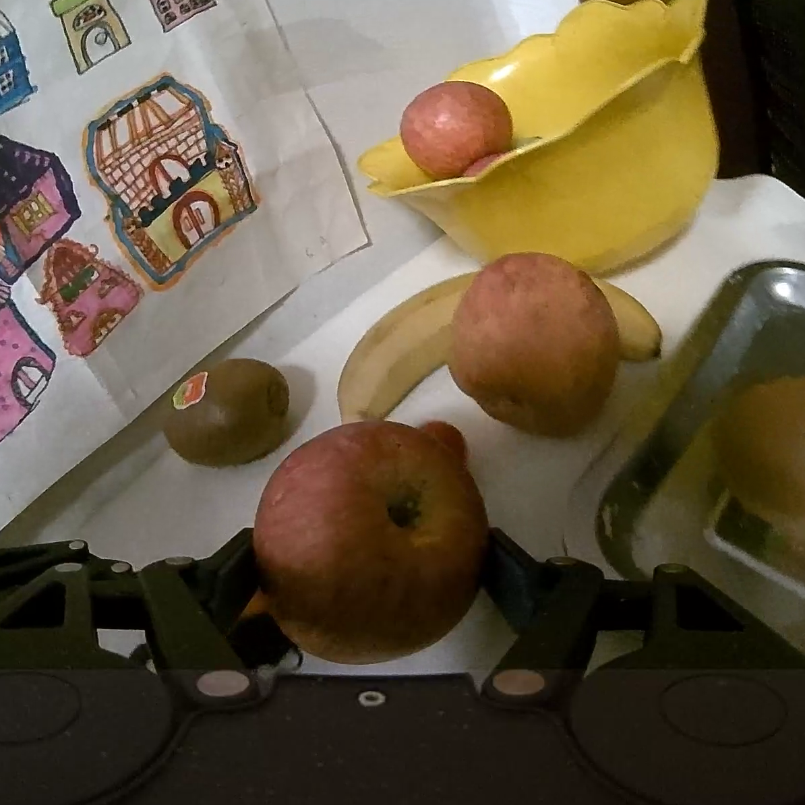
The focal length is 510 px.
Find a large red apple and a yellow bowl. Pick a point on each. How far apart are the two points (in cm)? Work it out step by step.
Large red apple: pixel (371, 516), depth ≈ 10.8 cm
Yellow bowl: pixel (611, 166), depth ≈ 16.2 cm
Difference across the image ≈ 15.0 cm
Depth difference = 16.2 - 10.8 = 5.4 cm
Straight-line distance = √(difference across the image² + depth difference²) = √(15.0² + 5.4²) = 15.9 cm
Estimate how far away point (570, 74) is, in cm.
25.6
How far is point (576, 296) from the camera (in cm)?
15.3
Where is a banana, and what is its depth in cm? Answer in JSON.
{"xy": [408, 343], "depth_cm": 22.5}
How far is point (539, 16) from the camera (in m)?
0.30
